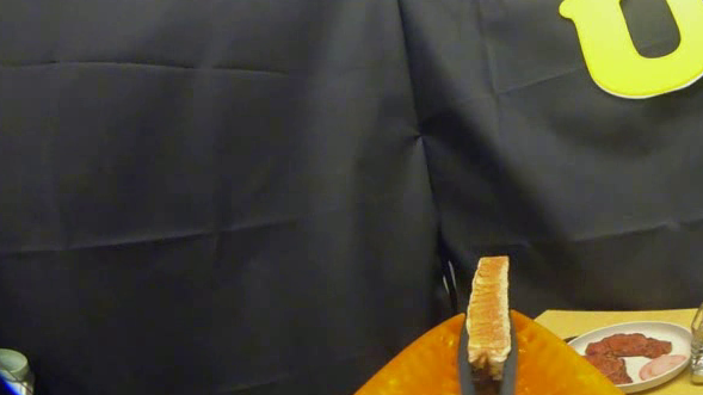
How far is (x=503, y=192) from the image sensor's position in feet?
2.420

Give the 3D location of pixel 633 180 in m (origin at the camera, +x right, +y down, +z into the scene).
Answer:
(0.473, -0.022, 0.528)

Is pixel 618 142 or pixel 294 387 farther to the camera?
pixel 294 387

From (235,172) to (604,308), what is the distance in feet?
2.412

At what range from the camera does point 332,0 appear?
2.561 ft

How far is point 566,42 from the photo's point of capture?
0.595 meters

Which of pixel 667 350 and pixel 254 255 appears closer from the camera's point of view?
pixel 667 350

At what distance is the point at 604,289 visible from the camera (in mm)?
589

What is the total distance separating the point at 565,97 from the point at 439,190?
0.369 m

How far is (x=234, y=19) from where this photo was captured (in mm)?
665

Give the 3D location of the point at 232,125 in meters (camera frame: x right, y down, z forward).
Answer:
(-0.223, -0.135, 0.661)

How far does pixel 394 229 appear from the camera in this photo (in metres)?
0.798

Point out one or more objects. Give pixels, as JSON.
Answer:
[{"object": "orange toaster", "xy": [420, 390]}]

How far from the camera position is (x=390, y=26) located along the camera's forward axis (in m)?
0.855

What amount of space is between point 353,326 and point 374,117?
19.39 inches

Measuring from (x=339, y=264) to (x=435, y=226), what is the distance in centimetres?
26.1

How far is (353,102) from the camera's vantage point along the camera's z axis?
0.786 m
